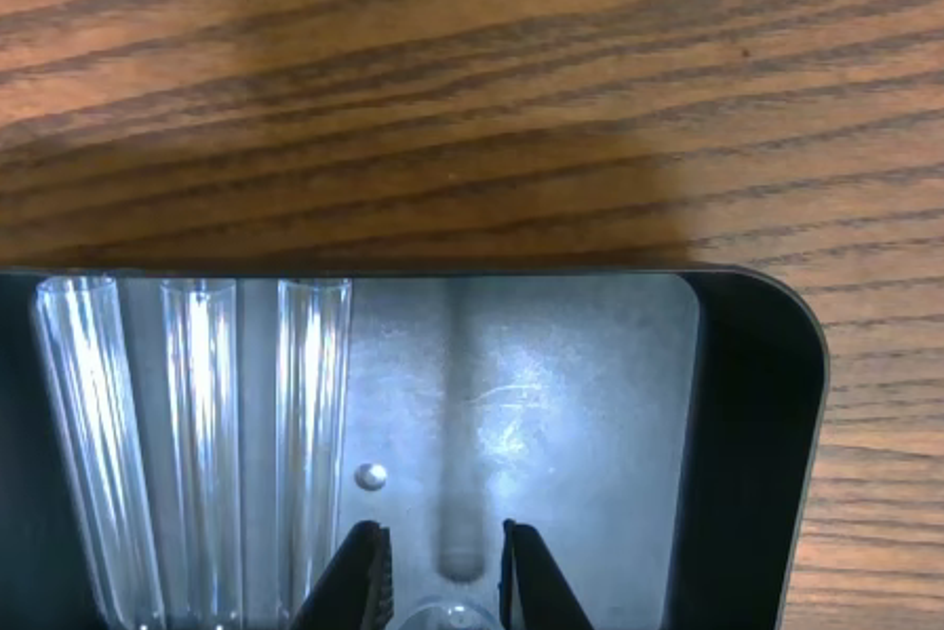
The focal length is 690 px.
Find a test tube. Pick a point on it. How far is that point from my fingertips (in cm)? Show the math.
Where the fingertips would meet: pixel (452, 556), depth ~ 9.8 cm
Test tube: pixel (76, 300), depth ~ 17.0 cm
Forward = object depth - fingertip depth = 17.0 - 9.8 = 7.2 cm
Right of the fingertips ~ -9.3 cm
Down from the fingertips ~ -4.2 cm
Total distance = sqrt(forward**2 + right**2 + down**2) = sqrt(7.2**2 + (-9.3)**2 + (-4.2)**2) = 12.5 cm
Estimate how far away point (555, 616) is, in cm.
7.2
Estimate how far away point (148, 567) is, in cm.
19.7
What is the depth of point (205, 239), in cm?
16.6
